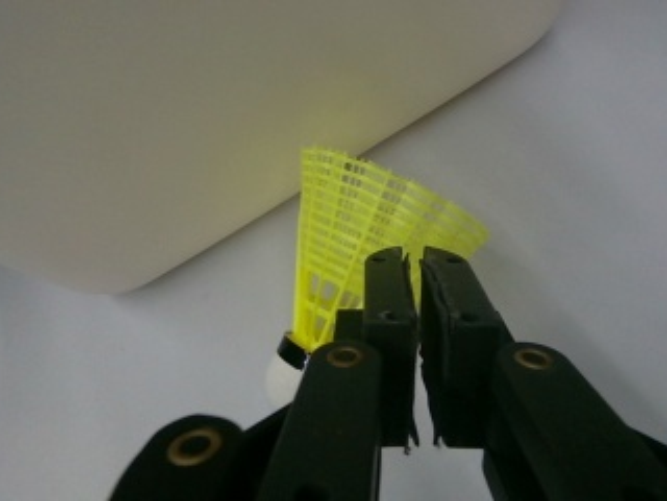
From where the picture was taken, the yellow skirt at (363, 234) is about 11.2 centimeters away.
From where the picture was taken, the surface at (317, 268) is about 12.2 centimeters away.
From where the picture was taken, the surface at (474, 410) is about 7.4 centimeters away.
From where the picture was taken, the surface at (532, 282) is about 15.3 centimeters away.
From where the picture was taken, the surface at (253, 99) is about 13.5 centimeters away.
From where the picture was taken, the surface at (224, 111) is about 13.4 centimeters away.
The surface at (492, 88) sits 19.2 centimeters from the camera.
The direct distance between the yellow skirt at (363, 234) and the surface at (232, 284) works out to 9.1 centimeters.
